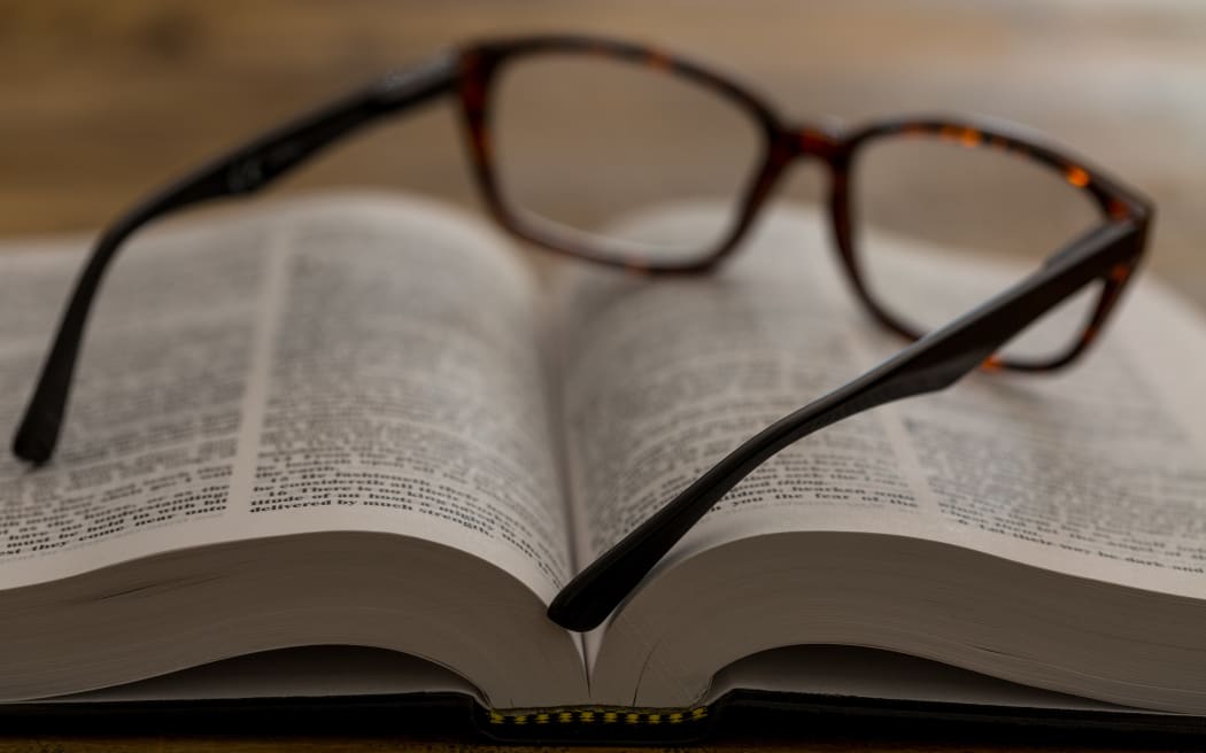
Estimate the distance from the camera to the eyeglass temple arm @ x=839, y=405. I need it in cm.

28.6 cm.

